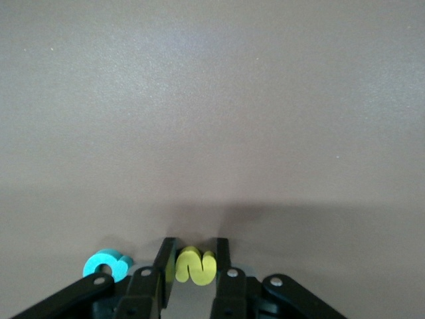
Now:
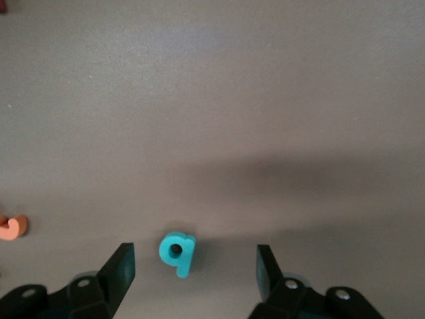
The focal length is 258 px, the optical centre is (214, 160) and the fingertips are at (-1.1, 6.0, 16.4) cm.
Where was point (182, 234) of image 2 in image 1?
[116, 253]
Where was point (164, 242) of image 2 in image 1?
[92, 258]
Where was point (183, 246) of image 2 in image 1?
[113, 268]
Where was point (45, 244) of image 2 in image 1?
out of view
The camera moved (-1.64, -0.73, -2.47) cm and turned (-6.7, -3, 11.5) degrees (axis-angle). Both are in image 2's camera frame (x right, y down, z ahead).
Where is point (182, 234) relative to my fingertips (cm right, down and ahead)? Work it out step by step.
In image 1: (116, 253)
Lens distortion: small
Corrected for the turn = (116, 253) rotated by (6.7, 3, -11.5) degrees = (151, 234)
Shift in x = 151 − 182 = -31 px
Pixels from centre = 151 − 214 = -63 px
Depth = (focal length × move right − pixels from centre × move ahead) ÷ shift = (258 × (-1.64) − (-63) × (-2.47)) ÷ (-31) = (-423.12 − 155.61) ÷ (-31) = -578.73 ÷ (-31) = 18.7 cm
Right of the camera = (x − centre x) × depth ÷ focal length = (182 − 214) × 18.7 ÷ 258 = -2.3 cm
Down from the camera = (y − centre y) × depth ÷ focal length = (234 − 160) × 18.7 ÷ 258 = 5.4 cm
Offset = (right, down, depth) − fingertips = (-2.3, 5.4, 18.7) − (-1.1, 6.0, 16.4) = (-1.2, -0.6, 2.3) cm
Would the fingertips close on that exact spot? no
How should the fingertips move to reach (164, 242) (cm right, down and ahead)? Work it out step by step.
In image 1: (92, 258)
Lens distortion: small
Corrected for the turn = (92, 258) rotated by (6.7, 3, -11.5) degrees = (130, 243)
Shift in x = 130 − 164 = -34 px
Pixels from centre = 130 − 214 = -84 px
Depth = (focal length × move right − pixels from centre × move ahead) ÷ shift = (258 × (-1.64) − (-84) × (-2.47)) ÷ (-34) = (-423.12 − 207.48) ÷ (-34) = -630.6 ÷ (-34) = 18.5 cm
Right of the camera = (x − centre x) × depth ÷ focal length = (164 − 214) × 18.5 ÷ 258 = -3.6 cm
Down from the camera = (y − centre y) × depth ÷ focal length = (242 − 160) × 18.5 ÷ 258 = 5.9 cm
Offset = (right, down, depth) − fingertips = (-3.6, 5.9, 18.5) − (-1.1, 6.0, 16.4) = (-2.5, -0.1, 2.1) cm
Would the fingertips close on that exact spot? no
